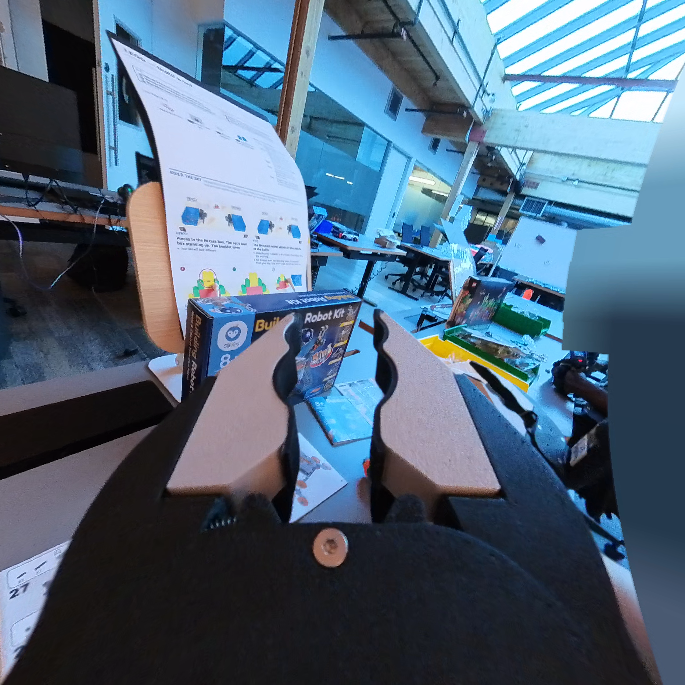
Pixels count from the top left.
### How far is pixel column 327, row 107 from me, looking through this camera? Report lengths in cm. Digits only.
474.6

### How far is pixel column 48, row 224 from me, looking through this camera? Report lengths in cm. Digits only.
119.2

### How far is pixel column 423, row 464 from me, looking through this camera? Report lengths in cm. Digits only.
6.7

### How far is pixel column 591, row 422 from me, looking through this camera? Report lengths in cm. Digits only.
92.3

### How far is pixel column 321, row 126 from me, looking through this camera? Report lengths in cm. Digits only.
484.6

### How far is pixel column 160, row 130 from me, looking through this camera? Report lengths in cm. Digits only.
38.6

